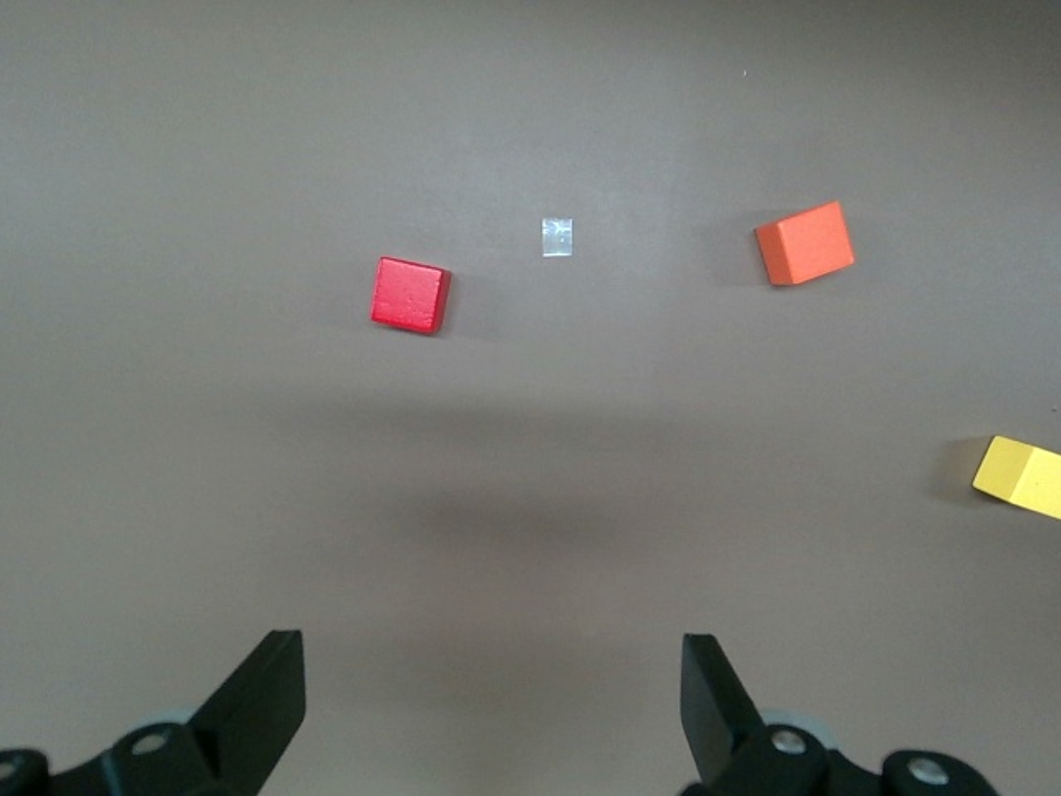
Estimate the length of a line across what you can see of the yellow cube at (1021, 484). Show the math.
Actual size ≈ 4.9 cm
Opposite edges: (1015, 504), (1034, 448)
Size in the image = √((1034 − 1015)² + (504 − 448)²) = 59 px
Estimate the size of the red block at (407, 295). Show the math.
Actual size ≈ 5.4 cm
Opposite edges: (375, 289), (445, 303)
Size in the image = √((445 − 375)² + (303 − 289)²) = 71 px
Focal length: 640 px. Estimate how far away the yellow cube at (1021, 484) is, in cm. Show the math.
Depth = focal length × actual size / size in the image = 640 × 4.9 / 59 = 53.2 cm
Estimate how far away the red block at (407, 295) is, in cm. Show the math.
Depth = focal length × actual size / size in the image = 640 × 5.4 / 71 = 48.7 cm
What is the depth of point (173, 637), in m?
0.571
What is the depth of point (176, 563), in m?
0.559
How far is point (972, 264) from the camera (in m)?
0.528
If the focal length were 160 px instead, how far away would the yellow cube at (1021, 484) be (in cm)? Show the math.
Depth = focal length × actual size / size in the image = 160 × 4.9 / 59 = 13.3 cm
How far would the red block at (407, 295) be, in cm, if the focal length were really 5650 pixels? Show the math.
Depth = focal length × actual size / size in the image = 5650 × 5.4 / 71 = 429.7 cm
